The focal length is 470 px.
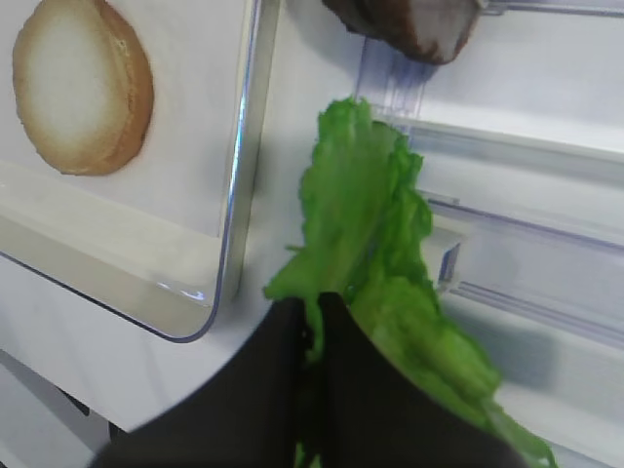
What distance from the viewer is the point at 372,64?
19.2cm

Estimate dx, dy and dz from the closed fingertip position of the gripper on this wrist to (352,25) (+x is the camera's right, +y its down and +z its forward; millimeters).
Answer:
(11, -81, 14)

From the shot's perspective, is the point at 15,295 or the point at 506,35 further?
the point at 15,295

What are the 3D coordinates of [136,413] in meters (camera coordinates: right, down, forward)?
(-0.110, 0.120, 0.295)

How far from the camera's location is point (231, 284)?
230 mm

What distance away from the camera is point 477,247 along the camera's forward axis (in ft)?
0.59

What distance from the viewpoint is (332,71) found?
20.1cm

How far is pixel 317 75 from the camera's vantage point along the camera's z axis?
0.671ft

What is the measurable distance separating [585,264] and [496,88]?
2.69 inches

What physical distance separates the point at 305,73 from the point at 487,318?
12.5 cm

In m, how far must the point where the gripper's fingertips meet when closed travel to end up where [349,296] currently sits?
0.01

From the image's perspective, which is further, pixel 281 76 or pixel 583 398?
pixel 281 76

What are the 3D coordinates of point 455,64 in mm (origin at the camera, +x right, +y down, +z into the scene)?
(52, -57, 176)

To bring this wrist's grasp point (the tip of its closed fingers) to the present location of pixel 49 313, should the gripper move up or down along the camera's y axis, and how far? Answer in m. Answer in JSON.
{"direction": "down", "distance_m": 0.039}

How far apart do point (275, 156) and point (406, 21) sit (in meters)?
0.12

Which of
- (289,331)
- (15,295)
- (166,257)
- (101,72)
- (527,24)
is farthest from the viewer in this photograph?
(15,295)

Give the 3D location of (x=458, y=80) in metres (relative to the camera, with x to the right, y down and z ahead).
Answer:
(0.053, -0.051, 0.176)

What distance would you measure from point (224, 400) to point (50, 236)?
0.942 ft

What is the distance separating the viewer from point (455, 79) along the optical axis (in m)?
0.18

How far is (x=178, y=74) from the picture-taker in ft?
0.78

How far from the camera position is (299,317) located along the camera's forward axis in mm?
104

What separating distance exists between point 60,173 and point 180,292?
11.3 centimetres

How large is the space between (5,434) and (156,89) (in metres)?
0.41

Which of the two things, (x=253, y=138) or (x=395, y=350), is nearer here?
(x=395, y=350)

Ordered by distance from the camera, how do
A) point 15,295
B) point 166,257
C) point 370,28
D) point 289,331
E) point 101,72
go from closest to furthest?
point 289,331 < point 370,28 < point 101,72 < point 166,257 < point 15,295

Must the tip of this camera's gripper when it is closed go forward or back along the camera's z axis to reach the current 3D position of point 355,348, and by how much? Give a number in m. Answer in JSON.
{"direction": "back", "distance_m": 0.033}

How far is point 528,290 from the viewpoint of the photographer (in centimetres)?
17.4
